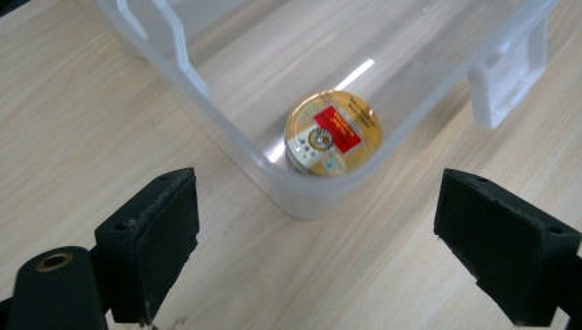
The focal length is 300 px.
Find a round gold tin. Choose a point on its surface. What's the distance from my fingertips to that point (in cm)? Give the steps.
Where the fingertips would meet: at (316, 184), depth ≈ 11.4 cm
Round gold tin: at (332, 131), depth ≈ 21.4 cm
Ahead = object depth - fingertip depth = 21.4 - 11.4 = 10.0 cm
Right of the fingertips ≈ 2.0 cm
Down from the fingertips ≈ -3.2 cm
Distance = √(ahead² + right² + down²) = √(10.0² + 2.0² + (-3.2)²) = 10.7 cm
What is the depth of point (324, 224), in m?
0.217
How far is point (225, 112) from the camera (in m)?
0.250
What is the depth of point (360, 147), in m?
0.211
